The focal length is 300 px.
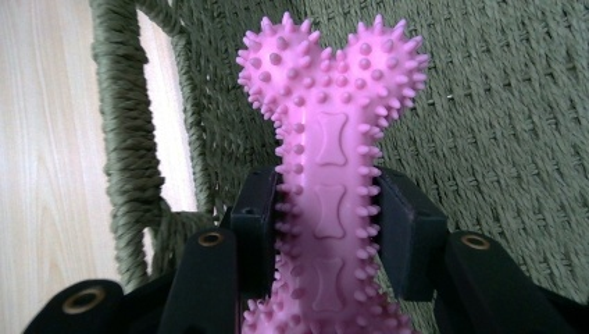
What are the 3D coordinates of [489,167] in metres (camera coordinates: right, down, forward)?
(0.110, 0.001, 0.168)

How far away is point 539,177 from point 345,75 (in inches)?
6.00

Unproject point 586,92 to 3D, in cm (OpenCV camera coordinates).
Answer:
(15.8, -4.0, 16.2)

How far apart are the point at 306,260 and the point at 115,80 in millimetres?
73

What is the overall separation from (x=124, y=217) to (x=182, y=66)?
0.080 m

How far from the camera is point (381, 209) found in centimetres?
8.5

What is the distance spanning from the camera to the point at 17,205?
9.43 inches

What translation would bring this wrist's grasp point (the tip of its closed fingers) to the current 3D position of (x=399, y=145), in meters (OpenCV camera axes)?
(0.054, -0.019, 0.066)

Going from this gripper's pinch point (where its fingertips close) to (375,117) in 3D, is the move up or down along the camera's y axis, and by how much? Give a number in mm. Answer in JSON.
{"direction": "up", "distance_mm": 19}

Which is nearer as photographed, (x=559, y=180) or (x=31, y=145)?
(x=559, y=180)

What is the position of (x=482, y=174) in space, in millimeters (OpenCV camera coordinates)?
(106, 4, 168)

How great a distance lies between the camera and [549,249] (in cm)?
15.8

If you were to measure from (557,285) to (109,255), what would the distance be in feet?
0.913

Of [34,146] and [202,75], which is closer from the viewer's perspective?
[202,75]

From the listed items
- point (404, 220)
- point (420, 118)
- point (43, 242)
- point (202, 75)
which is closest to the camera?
point (404, 220)

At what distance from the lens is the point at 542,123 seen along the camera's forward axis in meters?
0.164

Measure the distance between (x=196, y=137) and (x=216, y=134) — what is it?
0.022m

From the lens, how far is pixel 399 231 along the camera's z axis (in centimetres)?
7.4

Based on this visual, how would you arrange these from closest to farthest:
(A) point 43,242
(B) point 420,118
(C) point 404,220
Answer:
(C) point 404,220 < (B) point 420,118 < (A) point 43,242

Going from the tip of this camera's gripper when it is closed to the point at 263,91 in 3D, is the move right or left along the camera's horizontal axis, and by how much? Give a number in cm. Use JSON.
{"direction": "left", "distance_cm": 1.7}

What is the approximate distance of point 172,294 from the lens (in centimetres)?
5.1

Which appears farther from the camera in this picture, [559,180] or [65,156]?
[65,156]

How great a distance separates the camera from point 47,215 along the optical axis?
0.763 feet

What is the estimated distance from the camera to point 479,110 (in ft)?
0.563

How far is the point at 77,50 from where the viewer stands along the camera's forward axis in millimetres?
243

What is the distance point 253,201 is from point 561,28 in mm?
203

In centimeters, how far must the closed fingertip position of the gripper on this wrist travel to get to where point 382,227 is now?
3.4
